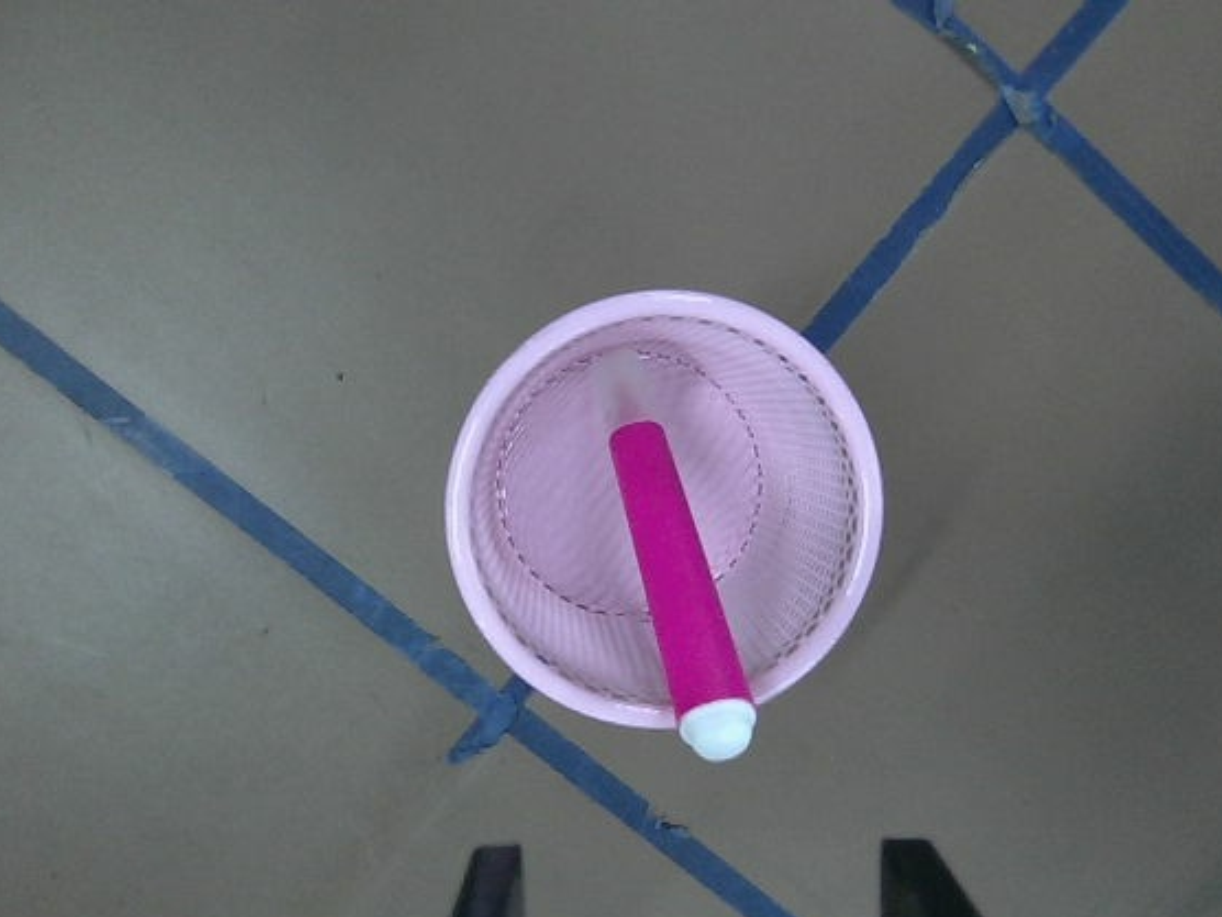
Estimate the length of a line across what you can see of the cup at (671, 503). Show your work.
Actual size ~ 9.0 cm
Opposite edges: (451, 564), (873, 449)
Size in pixels = sqrt((873 - 451)**2 + (564 - 449)**2) = 437 px
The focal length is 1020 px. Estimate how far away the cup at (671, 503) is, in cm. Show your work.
Distance from the camera = focal length * actual size / size in pixels = 1020 * 9.0 / 437 = 21.0 cm
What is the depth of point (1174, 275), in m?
0.314
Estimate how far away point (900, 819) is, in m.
0.325
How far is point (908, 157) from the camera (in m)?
0.303
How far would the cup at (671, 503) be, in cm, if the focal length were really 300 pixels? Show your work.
Distance from the camera = focal length * actual size / size in pixels = 300 * 9.0 / 437 = 6.2 cm
